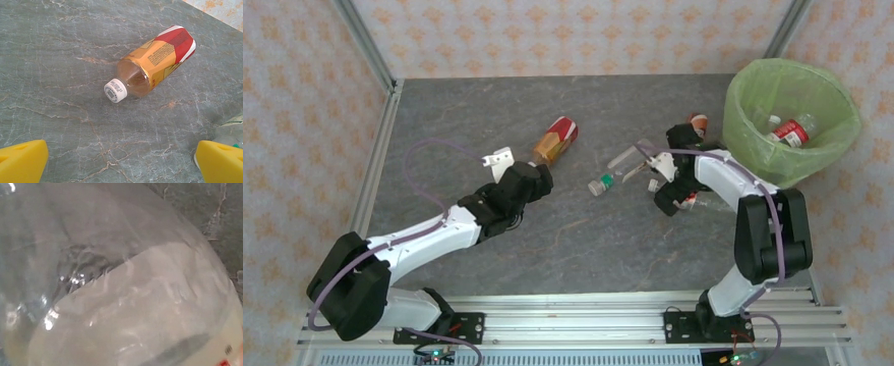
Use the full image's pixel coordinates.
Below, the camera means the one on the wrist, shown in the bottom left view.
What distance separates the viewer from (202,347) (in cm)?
7.4

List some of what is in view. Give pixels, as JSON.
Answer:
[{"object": "clear water bottle", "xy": [132, 332]}]

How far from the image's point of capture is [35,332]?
0.238 feet

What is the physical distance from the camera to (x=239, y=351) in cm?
8.2

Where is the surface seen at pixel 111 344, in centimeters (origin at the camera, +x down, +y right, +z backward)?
(1.5, -0.2, -7.1)

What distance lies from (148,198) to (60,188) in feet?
0.172

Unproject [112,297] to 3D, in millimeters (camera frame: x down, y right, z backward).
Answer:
(5, -2, -70)

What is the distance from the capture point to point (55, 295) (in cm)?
7.0

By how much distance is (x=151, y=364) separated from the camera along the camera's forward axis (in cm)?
7.3

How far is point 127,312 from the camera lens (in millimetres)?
71

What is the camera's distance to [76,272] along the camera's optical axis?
69 millimetres

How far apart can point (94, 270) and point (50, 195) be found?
0.71 inches

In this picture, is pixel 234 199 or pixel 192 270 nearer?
pixel 192 270

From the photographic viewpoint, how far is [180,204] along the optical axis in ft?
0.402

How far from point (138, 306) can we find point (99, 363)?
0.015 m

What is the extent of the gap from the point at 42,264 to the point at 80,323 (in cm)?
1.5

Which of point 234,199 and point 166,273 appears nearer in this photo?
point 166,273
